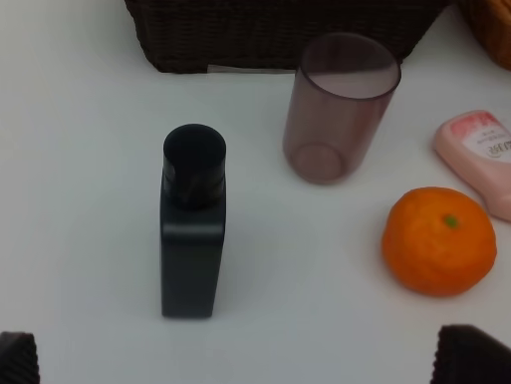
1. Give me the longest visible dimension of the cup.
11.3 cm
2. Confirm or deny: the cup is wider than 10 cm. Yes or no?
No
3. I'm wondering whether the bottle is less wide than 1.7 cm. Yes or no?
No
4. Distance between the cup seen at (338,108) and the bottle seen at (191,221) please
14.6 cm
